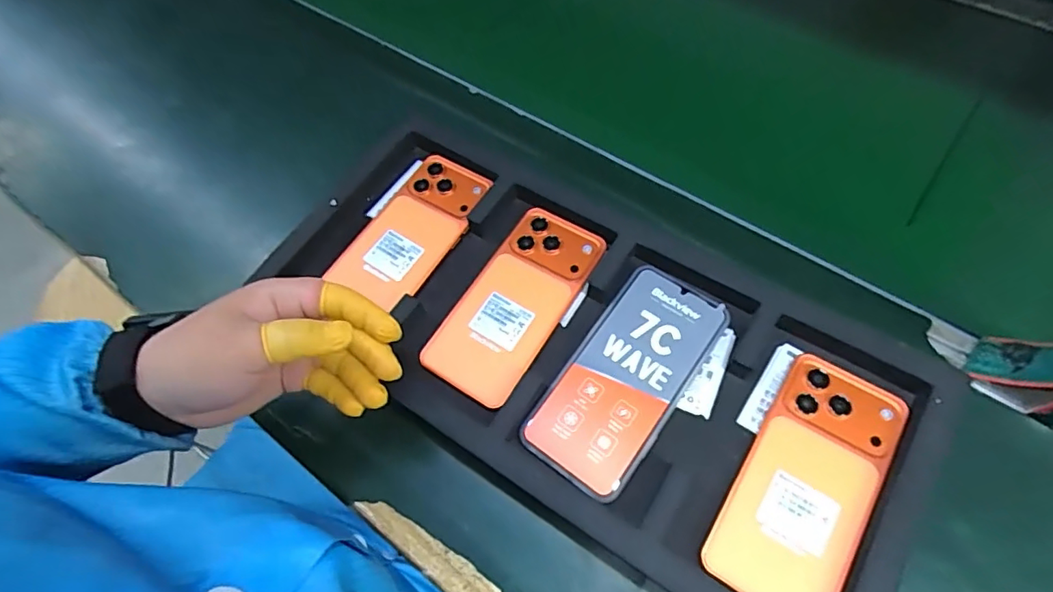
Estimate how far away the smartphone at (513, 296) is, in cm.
41.2
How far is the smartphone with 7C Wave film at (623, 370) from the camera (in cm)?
38.4
